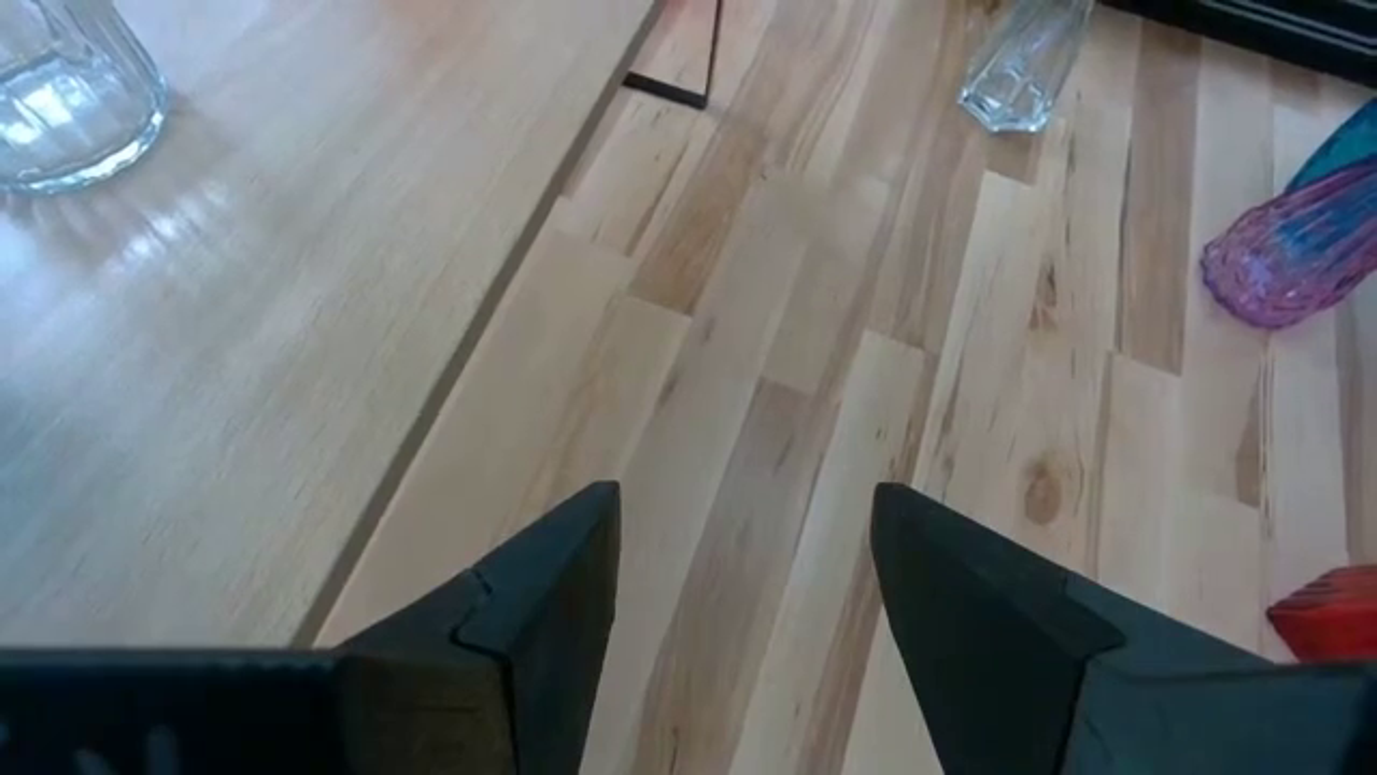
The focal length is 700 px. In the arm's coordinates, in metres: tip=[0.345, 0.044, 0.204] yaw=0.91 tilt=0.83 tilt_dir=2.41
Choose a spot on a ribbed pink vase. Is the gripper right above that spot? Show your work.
Ribbed pink vase: at (1294, 257)
Spot straight below the gripper: (680, 669)
Offset right in the image ≈ 0.332 m
Offset up in the image ≈ 0.208 m
Image right, in the arm's axes = (cos(yaw), sin(yaw)) = (cos(0.91), sin(0.91)) = (0.614, 0.790)
Image up, in the arm's axes = (-sin(yaw), cos(yaw)) = (-0.790, 0.614)
Move = offset right · image right + offset up · image up = 0.332 · (0.614, 0.790) + 0.208 · (-0.790, 0.614) = (0.040, 0.390) m
Target = tip + move = (0.345, 0.044) + (0.040, 0.390) = (0.385, 0.434) m
Distance to move = √(0.040² + 0.390²) = 0.392 m
Lined up (within 0.02 m)? 0.392 ≥ 0.02, so no
